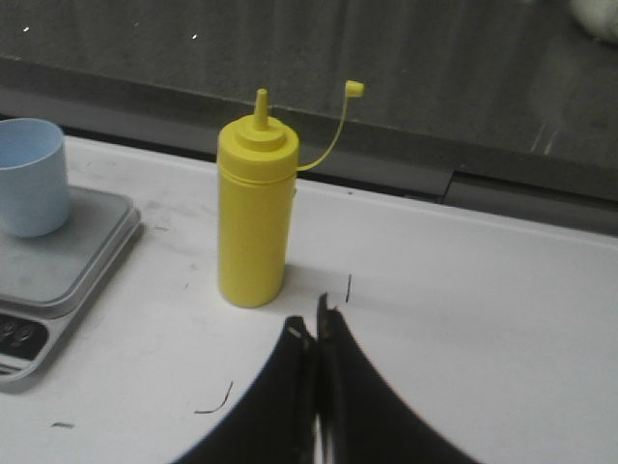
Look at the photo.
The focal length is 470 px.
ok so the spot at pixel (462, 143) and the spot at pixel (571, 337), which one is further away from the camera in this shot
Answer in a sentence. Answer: Of the spot at pixel (462, 143) and the spot at pixel (571, 337), the more distant from the viewpoint is the spot at pixel (462, 143).
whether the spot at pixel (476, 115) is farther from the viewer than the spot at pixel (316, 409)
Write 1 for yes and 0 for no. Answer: 1
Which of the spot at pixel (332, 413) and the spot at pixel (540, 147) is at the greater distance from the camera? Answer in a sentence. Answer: Between the spot at pixel (332, 413) and the spot at pixel (540, 147), the greater distance from the camera belongs to the spot at pixel (540, 147).
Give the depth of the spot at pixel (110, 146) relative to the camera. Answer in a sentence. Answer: The photo places the spot at pixel (110, 146) at a depth of 60.9cm.
